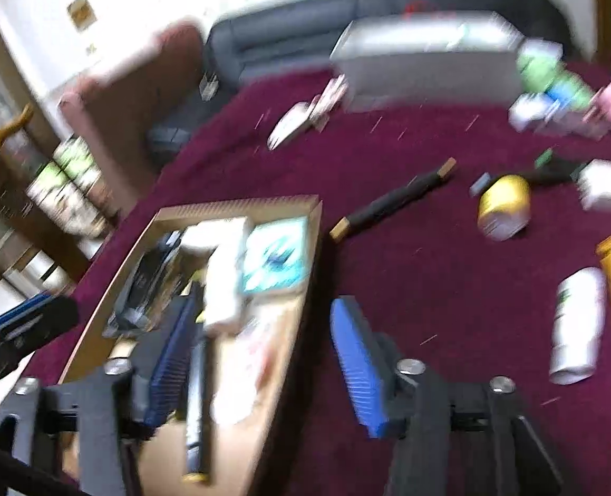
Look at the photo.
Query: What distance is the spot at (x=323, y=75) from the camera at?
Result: 61.5 cm
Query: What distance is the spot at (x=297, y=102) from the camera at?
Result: 55.0 cm
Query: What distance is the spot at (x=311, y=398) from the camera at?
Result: 22.4 cm
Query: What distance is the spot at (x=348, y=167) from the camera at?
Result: 39.6 cm
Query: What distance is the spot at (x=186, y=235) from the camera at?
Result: 33.4 cm
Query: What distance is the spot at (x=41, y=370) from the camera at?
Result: 27.0 cm
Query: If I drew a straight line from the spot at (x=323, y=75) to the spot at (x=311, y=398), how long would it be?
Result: 61.3 cm
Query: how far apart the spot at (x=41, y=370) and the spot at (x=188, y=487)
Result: 24.3 cm
